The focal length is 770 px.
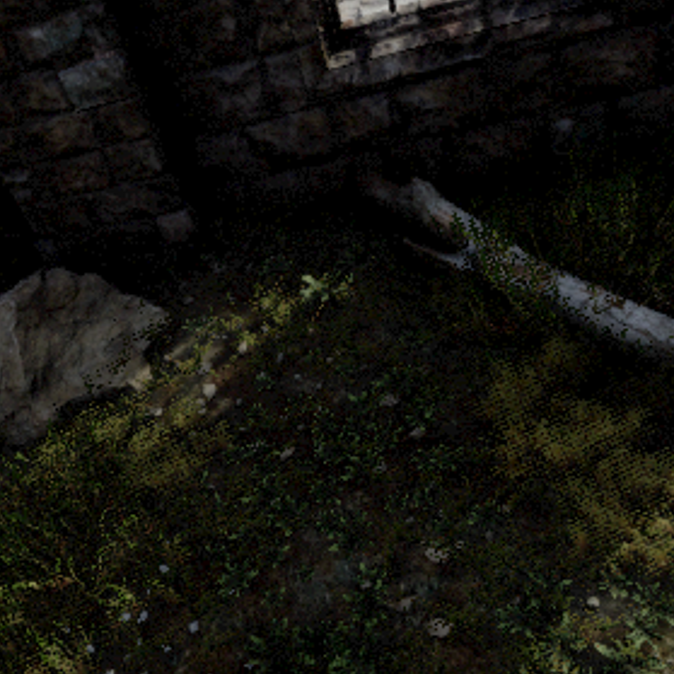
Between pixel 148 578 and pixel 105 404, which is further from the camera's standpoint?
pixel 105 404

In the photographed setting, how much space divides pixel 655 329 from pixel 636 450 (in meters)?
0.73

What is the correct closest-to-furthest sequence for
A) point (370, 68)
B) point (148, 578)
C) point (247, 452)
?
point (148, 578) < point (247, 452) < point (370, 68)

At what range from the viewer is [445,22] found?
5768 millimetres

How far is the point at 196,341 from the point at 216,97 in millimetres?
1852

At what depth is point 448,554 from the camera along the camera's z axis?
4048 mm

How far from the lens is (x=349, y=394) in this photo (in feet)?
15.9

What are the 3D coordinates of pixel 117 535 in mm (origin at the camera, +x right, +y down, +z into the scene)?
(-1247, 1114, 4164)

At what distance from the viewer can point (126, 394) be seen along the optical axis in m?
5.36

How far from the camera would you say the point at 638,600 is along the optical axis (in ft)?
12.2

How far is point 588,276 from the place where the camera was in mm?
5057

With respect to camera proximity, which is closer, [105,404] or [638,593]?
[638,593]

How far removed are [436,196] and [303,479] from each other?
245cm

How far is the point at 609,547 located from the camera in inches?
154

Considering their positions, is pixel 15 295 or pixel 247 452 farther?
pixel 15 295

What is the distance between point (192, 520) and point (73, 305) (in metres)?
2.08

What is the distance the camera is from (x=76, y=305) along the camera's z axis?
565cm

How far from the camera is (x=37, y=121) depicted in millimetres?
5472

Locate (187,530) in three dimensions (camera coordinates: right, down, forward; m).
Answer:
(-0.89, 1.13, 4.38)

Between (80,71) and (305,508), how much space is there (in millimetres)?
3332

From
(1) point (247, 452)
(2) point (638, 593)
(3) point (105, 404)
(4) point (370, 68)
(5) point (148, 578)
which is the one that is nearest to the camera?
(2) point (638, 593)

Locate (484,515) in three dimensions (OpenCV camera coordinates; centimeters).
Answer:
(73, 93, 415)

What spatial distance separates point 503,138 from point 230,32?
7.25ft
